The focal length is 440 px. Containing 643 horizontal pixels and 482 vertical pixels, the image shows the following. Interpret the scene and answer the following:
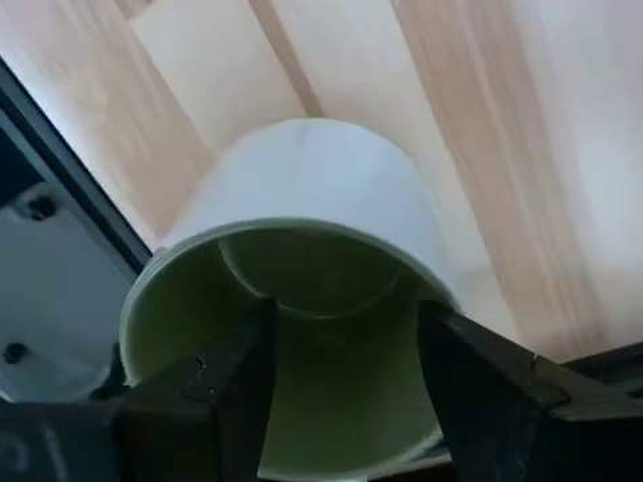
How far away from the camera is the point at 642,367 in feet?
0.684

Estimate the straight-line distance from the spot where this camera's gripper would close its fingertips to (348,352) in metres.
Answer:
0.040

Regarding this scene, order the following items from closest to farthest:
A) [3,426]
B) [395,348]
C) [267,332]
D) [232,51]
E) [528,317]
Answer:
[3,426]
[267,332]
[395,348]
[232,51]
[528,317]

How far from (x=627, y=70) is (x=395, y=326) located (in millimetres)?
121

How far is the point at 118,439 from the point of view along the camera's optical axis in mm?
34

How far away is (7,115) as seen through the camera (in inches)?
7.00

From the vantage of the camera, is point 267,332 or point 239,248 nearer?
point 267,332

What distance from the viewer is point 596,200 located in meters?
0.177

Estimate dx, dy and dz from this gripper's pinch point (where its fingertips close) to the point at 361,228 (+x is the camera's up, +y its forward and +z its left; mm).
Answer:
(22, -24, 0)

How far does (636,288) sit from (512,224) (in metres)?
0.066

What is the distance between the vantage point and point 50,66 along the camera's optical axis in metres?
0.168

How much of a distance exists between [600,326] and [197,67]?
0.211 m

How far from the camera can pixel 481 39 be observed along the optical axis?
6.00 inches

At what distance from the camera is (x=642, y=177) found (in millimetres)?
171

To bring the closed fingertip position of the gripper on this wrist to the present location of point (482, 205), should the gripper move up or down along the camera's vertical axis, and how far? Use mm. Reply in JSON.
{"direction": "up", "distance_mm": 34}

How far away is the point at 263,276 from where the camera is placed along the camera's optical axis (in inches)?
5.97

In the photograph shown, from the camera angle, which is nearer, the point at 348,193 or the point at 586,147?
the point at 348,193

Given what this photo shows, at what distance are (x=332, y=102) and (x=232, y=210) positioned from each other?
92mm

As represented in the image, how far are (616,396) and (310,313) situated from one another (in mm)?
107

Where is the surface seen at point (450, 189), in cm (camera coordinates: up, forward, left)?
(2.1, 17.9, -5.3)

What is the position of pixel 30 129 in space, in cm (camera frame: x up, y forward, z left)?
(4.8, 18.0, 12.4)

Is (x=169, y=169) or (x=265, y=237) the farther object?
(x=169, y=169)

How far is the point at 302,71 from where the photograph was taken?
0.162 m

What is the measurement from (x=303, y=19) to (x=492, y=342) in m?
0.128

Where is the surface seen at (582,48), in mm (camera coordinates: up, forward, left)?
(66, 152, -90)

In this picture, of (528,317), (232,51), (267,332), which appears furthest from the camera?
(528,317)

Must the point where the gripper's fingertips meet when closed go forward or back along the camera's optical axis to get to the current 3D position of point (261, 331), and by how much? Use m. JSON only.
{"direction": "back", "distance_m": 0.024}
